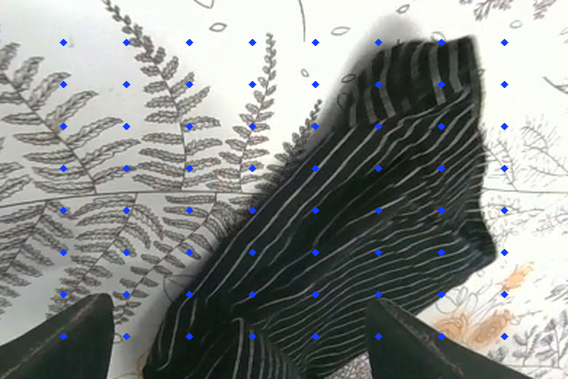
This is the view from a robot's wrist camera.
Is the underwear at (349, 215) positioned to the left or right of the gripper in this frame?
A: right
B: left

A

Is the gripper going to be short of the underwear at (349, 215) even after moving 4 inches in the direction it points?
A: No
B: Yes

A

